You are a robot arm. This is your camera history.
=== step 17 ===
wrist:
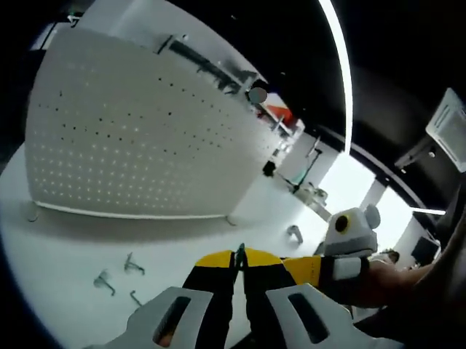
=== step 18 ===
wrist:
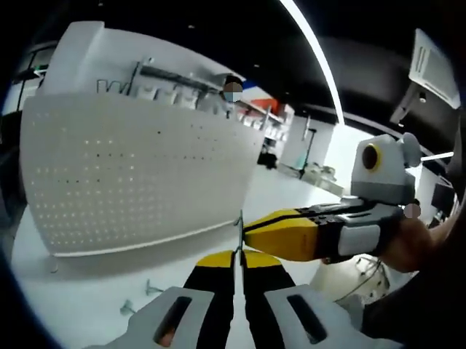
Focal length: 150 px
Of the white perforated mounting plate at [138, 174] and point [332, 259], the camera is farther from the white perforated mounting plate at [138, 174].
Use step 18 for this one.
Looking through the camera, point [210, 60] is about 248.3 centimetres away.
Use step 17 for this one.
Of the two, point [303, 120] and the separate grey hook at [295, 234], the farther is point [303, 120].
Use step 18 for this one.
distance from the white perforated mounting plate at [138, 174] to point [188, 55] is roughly 303.6 centimetres
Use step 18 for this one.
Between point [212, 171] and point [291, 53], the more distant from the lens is point [291, 53].
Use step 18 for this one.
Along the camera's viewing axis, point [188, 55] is 214.0 centimetres out.
